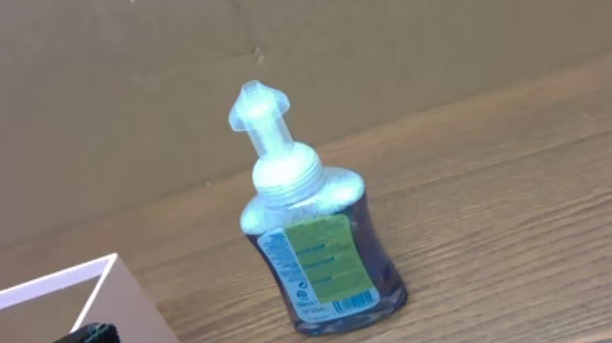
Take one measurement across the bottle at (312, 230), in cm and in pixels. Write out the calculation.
Actual span ≈ 17.3 cm
Endpoints: (253, 82), (351, 328)
Span in pixels = √((351 − 253)² + (328 − 82)²) = 265 px
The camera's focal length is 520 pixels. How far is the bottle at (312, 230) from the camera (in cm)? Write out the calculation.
Distance from the camera = focal length × actual span / span in pixels = 520 × 17.3 / 265 = 33.9 cm
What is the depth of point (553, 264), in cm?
34.1
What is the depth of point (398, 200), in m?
0.471
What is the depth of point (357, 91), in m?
0.603
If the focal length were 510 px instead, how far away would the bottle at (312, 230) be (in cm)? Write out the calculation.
Distance from the camera = focal length × actual span / span in pixels = 510 × 17.3 / 265 = 33.3 cm
